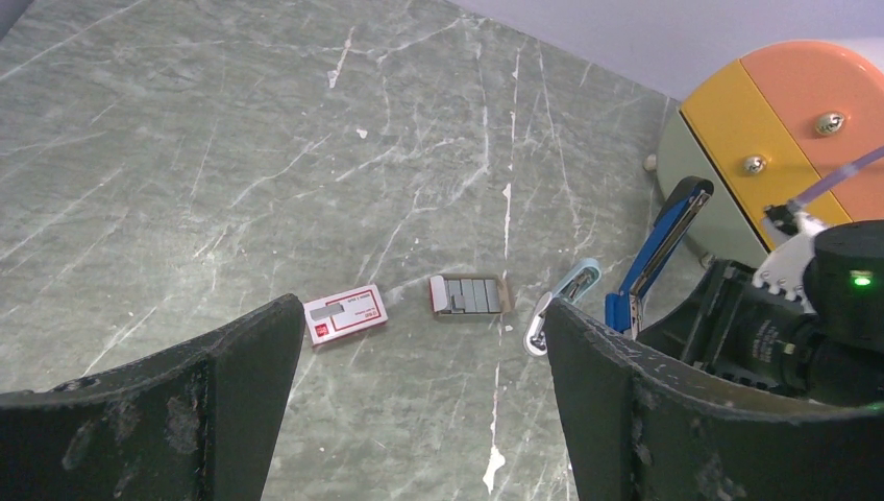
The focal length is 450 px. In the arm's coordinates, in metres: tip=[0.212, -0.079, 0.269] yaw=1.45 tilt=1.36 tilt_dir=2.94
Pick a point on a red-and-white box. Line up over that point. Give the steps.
Red-and-white box: at (348, 312)
Spot straight below the gripper: (317, 403)
Gap right in the image ≈ 0.015 m
Gap up in the image ≈ 0.074 m
Image right, in the arm's axes = (cos(yaw), sin(yaw)) = (cos(1.45), sin(1.45)) = (0.121, 0.993)
Image up, in the arm's axes = (-sin(yaw), cos(yaw)) = (-0.993, 0.121)
Move = gap right × image right + gap up × image up = 0.015 × (0.121, 0.993) + 0.074 × (-0.993, 0.121) = (-0.072, 0.024) m
New position = tip + move = (0.212, -0.079) + (-0.072, 0.024) = (0.140, -0.055) m
Length of the move = √((-0.072)² + 0.024²) = 0.076 m
Lined up before moving (within 0.02 m)? 0.076 ≥ 0.02, so no
